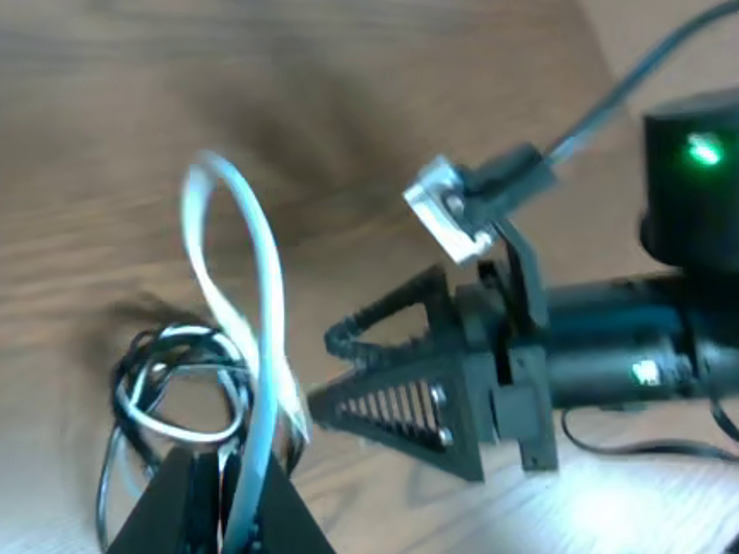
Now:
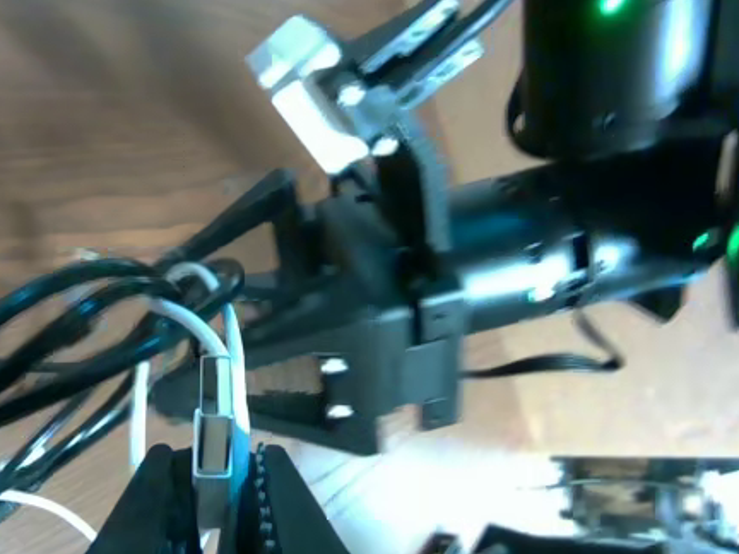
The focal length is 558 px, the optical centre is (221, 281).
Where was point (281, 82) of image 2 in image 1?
moved
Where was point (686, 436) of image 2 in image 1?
out of view
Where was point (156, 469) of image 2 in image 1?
on the gripper
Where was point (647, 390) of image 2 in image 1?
out of view
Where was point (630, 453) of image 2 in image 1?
out of view
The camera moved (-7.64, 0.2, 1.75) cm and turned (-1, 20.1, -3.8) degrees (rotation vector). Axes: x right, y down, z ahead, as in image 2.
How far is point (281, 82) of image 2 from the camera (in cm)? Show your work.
Same point in image 1: it moved, so can't triangulate
Depth by eye ≈ 16.2 cm
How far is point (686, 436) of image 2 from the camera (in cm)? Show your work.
Same point in image 1: out of view, so can't triangulate
Depth by eye ≈ 75.6 cm
